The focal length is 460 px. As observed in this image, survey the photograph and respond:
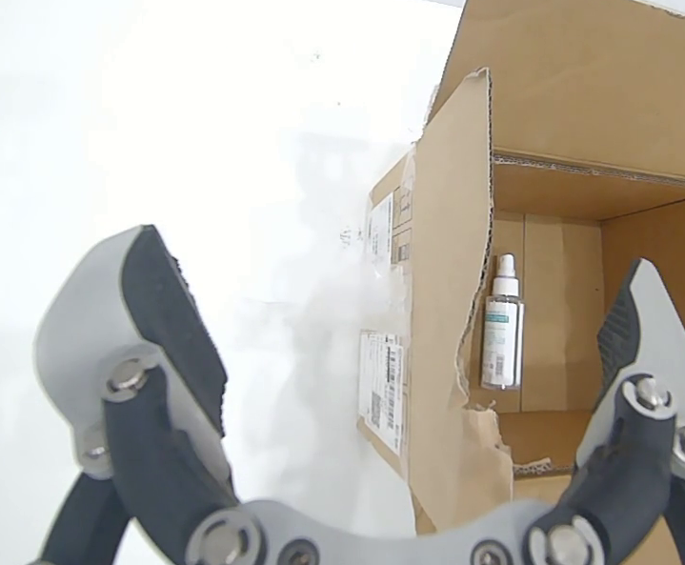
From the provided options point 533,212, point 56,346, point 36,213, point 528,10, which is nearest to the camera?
point 56,346

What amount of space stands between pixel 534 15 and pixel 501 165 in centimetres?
11.3

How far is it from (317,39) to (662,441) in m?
0.493

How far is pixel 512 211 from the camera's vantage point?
491mm

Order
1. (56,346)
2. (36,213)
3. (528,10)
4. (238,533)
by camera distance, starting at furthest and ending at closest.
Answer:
(36,213), (528,10), (56,346), (238,533)

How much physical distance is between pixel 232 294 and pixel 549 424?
0.336 m

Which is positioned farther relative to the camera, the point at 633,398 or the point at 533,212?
the point at 533,212

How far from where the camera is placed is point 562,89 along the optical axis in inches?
11.29

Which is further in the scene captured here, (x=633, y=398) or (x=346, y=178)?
(x=346, y=178)

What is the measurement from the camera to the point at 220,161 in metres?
0.444

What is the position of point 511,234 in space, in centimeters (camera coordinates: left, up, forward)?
(-19.0, 5.3, 49.5)

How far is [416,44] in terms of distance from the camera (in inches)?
19.13

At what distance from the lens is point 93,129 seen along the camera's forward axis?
42.4cm

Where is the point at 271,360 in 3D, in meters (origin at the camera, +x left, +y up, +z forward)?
(0.067, -0.073, 0.448)

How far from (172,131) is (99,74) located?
83mm

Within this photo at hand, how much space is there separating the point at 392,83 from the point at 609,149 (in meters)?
0.246

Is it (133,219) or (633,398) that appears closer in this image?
(633,398)

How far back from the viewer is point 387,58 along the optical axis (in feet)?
1.572

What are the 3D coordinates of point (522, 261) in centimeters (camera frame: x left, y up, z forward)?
(-20.4, 2.3, 49.6)

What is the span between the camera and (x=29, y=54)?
0.416m

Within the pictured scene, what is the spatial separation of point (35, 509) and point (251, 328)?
0.225 metres

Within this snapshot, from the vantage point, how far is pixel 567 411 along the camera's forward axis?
1.606 ft

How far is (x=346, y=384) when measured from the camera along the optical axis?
1.509 feet
